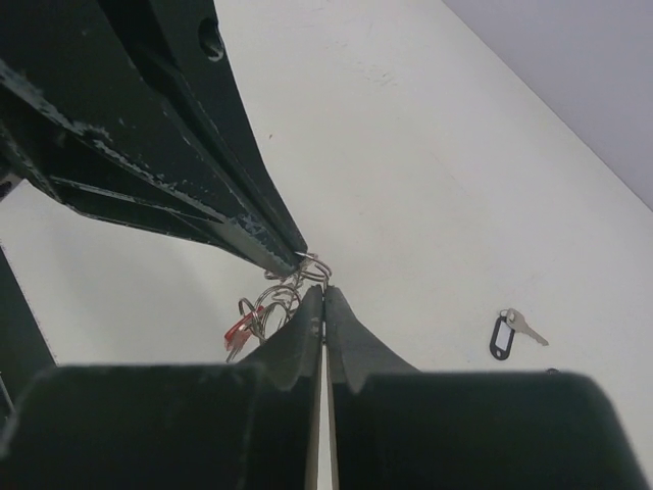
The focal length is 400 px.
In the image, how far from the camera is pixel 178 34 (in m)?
0.085

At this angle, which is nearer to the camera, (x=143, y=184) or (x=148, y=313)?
(x=143, y=184)

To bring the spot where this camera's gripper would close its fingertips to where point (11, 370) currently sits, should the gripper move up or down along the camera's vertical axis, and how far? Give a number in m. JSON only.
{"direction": "down", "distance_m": 0.071}

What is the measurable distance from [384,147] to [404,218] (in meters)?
0.100

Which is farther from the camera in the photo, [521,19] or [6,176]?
[521,19]

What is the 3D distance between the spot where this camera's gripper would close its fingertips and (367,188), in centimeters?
31.4

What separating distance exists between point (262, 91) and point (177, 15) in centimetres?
41.8

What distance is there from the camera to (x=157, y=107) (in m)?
0.086

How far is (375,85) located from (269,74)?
141mm

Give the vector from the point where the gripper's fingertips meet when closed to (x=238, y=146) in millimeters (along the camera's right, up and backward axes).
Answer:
(-23, 46, 40)

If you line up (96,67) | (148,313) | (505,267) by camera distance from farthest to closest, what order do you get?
1. (505,267)
2. (148,313)
3. (96,67)

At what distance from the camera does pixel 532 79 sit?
606mm

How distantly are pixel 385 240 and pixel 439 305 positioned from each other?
0.285 feet

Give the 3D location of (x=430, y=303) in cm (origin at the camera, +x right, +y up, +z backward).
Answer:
(10.4, -5.4, -40.2)

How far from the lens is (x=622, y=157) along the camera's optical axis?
55.4cm

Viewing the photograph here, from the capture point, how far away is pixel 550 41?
1.849 feet

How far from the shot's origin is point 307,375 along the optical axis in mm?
71

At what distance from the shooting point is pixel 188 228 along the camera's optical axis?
138 mm

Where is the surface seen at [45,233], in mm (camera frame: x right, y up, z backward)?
(-244, 15, -341)

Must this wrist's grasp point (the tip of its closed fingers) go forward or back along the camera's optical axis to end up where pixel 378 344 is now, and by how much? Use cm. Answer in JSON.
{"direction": "back", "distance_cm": 5.7}

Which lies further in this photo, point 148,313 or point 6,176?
point 148,313

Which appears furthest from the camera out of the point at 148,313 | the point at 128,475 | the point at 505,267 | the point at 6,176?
the point at 505,267

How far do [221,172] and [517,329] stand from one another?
39.3 cm

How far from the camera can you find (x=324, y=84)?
1.658 ft

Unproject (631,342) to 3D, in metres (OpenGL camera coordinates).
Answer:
(0.341, -0.104, -0.443)

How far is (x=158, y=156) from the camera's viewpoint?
9.1cm

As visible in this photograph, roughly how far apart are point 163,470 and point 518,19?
0.723m
